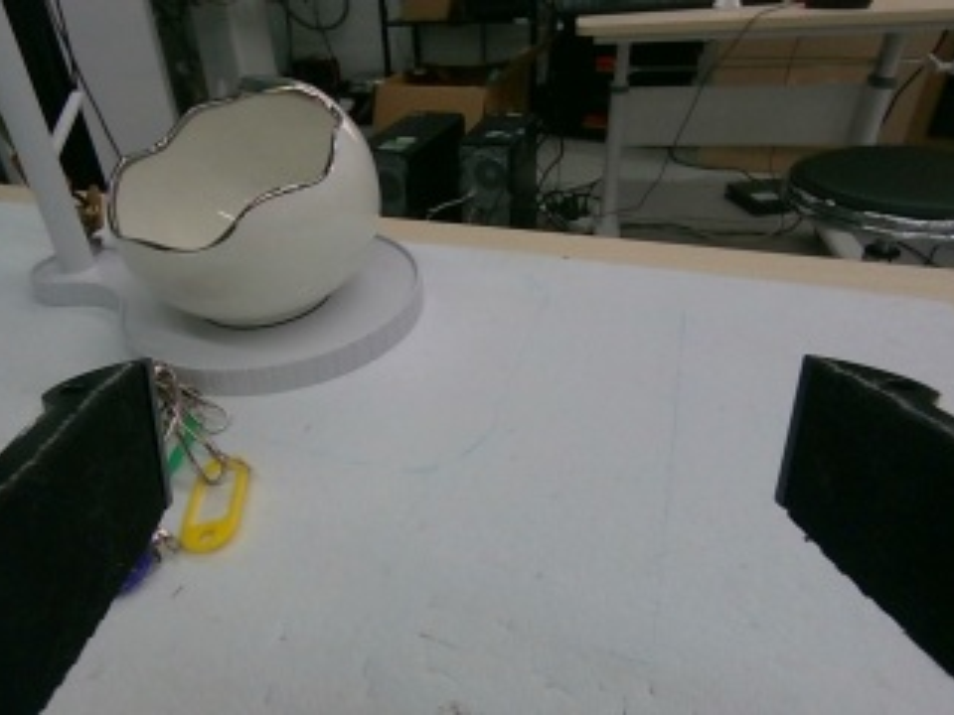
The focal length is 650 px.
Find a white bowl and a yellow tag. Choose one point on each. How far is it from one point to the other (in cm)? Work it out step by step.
White bowl: at (234, 257), depth ~ 27.9 cm
Yellow tag: at (204, 534), depth ~ 23.4 cm
Offset in the image plane ~ 10.7 cm
Depth offset = 27.9 - 23.4 = 4.5 cm
Distance = sqrt(offset in the image plane**2 + depth offset**2) = sqrt(10.7**2 + 4.5**2) = 11.6 cm
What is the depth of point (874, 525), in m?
0.077
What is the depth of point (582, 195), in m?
2.104
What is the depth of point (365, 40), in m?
2.883
